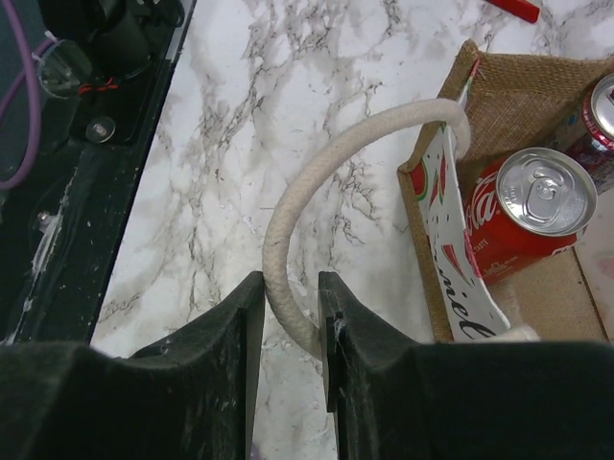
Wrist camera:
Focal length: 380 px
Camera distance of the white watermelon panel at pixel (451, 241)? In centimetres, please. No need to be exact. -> 20 cm
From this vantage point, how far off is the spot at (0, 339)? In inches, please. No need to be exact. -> 12 in
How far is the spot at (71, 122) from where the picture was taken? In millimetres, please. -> 386 mm
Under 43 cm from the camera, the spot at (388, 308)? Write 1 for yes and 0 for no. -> 1
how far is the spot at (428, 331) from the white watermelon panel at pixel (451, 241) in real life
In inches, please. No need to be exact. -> 5 in
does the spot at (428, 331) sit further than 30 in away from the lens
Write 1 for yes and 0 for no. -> 0
